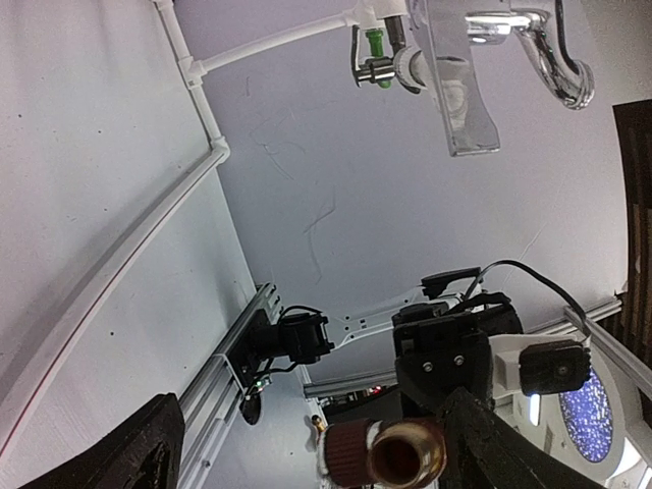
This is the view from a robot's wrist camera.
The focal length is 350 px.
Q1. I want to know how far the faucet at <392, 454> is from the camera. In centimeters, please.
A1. Approximately 10.0 cm.

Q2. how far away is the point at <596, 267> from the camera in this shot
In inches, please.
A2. Approximately 27.1 in.

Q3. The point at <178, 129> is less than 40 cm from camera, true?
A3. No.

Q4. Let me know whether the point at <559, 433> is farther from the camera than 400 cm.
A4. No.

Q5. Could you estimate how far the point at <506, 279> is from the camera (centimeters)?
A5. Approximately 72.9 cm.

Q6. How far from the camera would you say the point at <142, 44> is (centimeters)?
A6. Approximately 49.8 cm.

